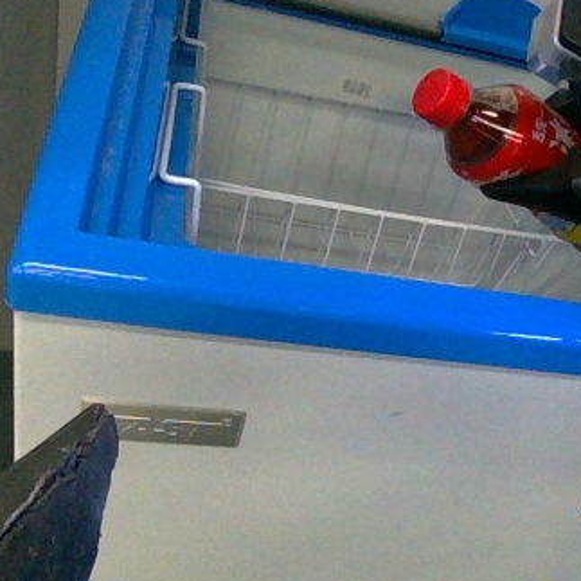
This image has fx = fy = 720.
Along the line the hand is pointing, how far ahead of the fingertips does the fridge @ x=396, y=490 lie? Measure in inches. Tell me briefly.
Approx. 7.4 inches.
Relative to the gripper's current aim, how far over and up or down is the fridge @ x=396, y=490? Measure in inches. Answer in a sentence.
Shift 1.0 inches to the right and 8.1 inches down.
